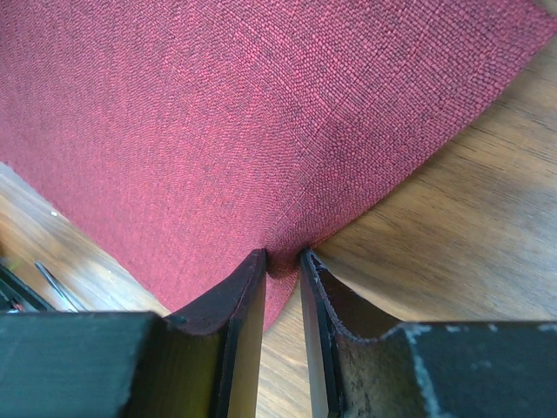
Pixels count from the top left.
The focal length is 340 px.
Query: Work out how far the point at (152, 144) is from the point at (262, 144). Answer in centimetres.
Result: 6.6 centimetres
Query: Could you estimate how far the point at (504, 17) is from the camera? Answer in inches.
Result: 3.0 inches
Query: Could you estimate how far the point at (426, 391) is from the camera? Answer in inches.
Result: 1.3 inches
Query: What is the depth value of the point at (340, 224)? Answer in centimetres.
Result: 13.0 centimetres
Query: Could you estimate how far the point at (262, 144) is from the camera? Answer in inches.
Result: 5.1 inches
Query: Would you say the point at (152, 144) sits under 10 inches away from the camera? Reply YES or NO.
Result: YES
